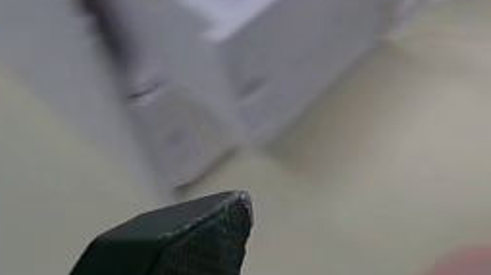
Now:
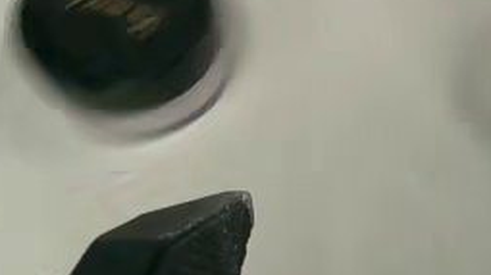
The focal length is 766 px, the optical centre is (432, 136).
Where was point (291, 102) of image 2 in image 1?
out of view
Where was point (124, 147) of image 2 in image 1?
out of view
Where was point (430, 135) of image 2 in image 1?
out of view
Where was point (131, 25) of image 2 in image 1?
out of view
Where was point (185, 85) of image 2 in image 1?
out of view
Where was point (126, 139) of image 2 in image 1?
out of view
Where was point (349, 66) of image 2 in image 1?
out of view
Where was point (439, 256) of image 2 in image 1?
out of view
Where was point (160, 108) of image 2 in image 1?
out of view
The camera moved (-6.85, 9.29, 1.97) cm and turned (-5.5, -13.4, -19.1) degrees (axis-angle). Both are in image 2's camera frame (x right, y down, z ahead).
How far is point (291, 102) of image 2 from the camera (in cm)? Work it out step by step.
Same point in image 1: out of view, so can't triangulate
Depth by eye: about 19.7 cm
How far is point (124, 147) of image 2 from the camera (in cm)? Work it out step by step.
Same point in image 1: out of view, so can't triangulate
Depth by eye: about 18.9 cm
